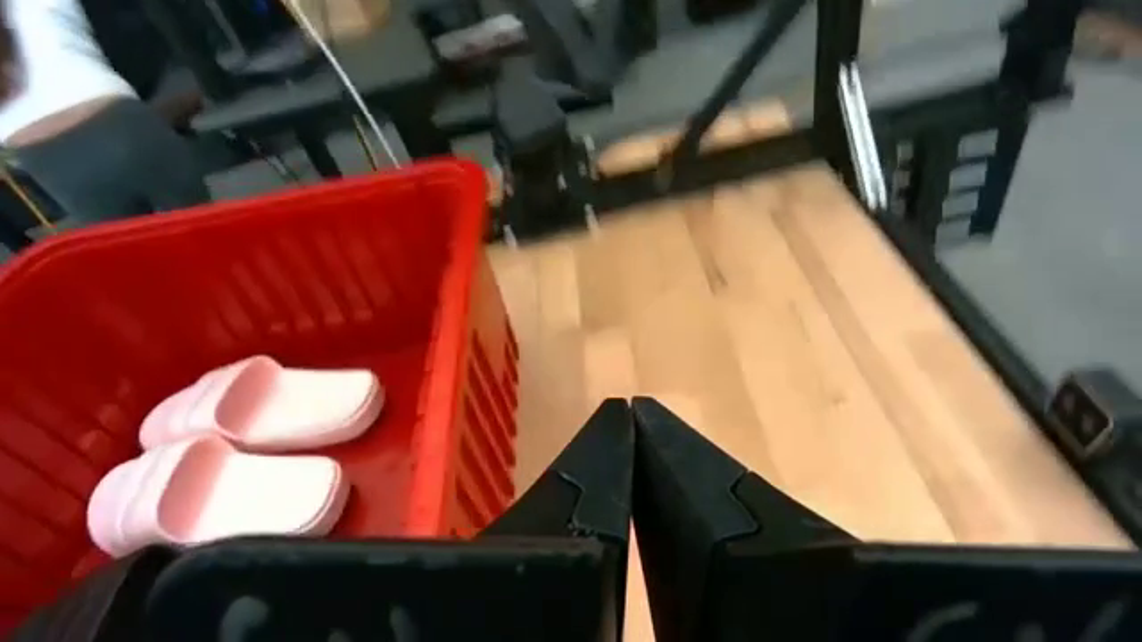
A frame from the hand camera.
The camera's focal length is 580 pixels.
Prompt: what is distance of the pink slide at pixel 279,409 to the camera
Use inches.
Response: Roughly 22.3in from the viewpoint.

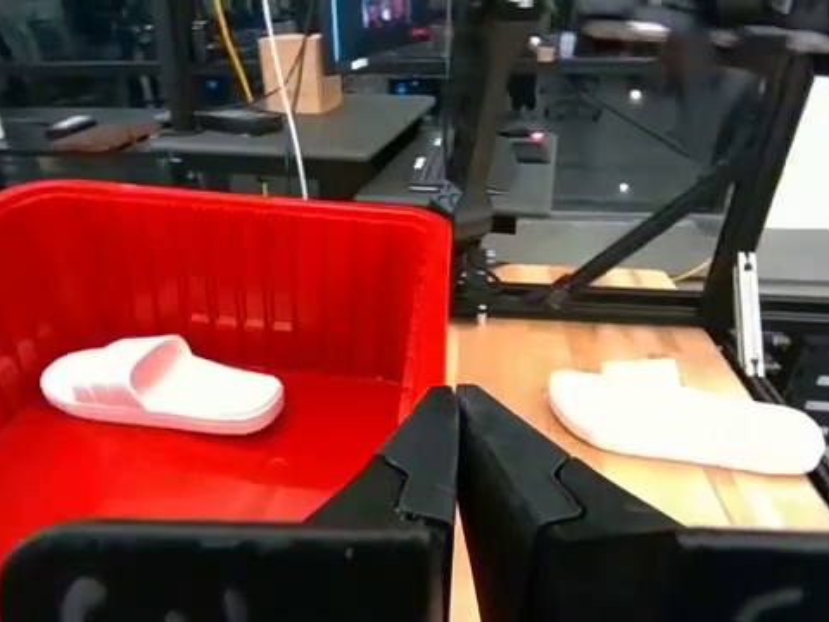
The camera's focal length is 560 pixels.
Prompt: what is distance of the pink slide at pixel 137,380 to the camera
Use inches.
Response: Roughly 21.8in from the viewpoint.

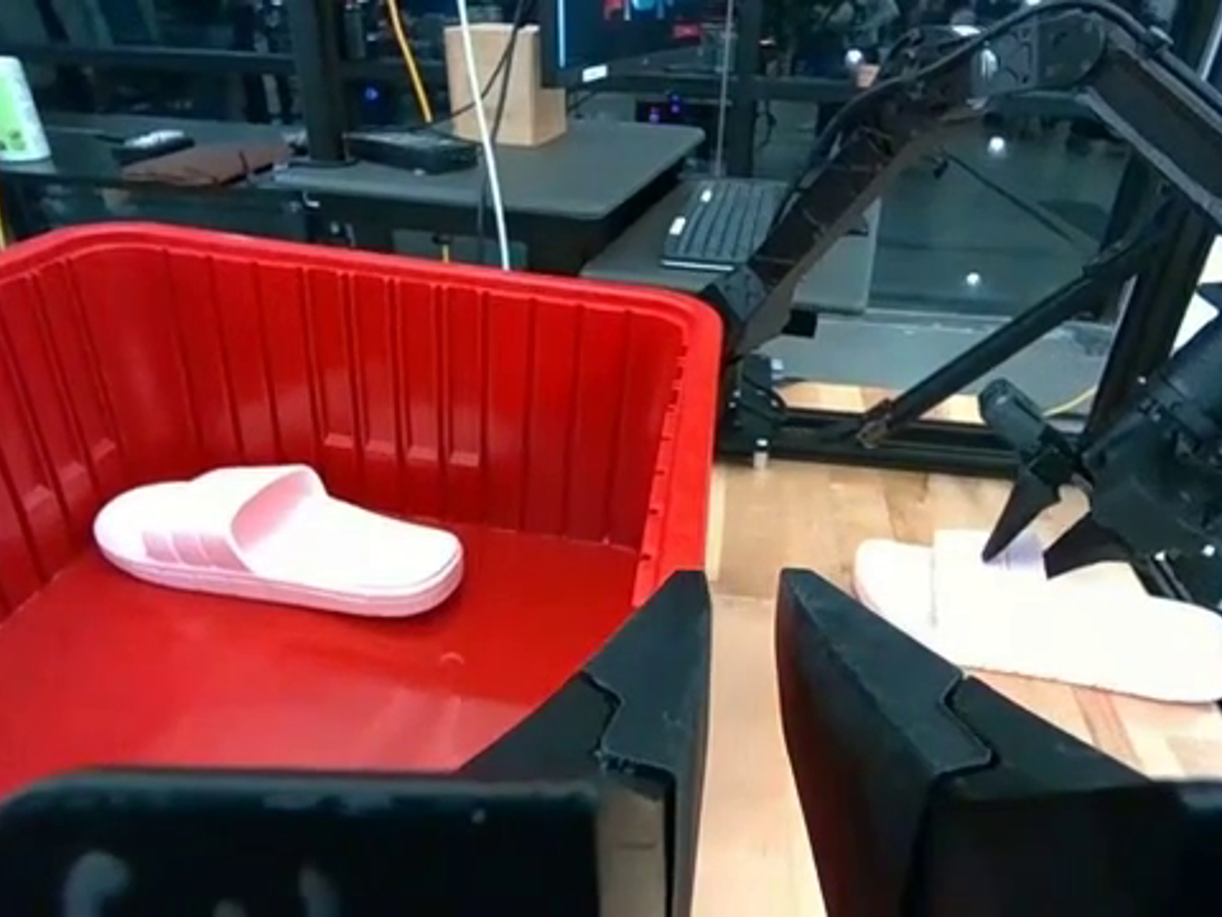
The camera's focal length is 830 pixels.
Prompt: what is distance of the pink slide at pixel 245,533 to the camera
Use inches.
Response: Roughly 21.4in from the viewpoint.

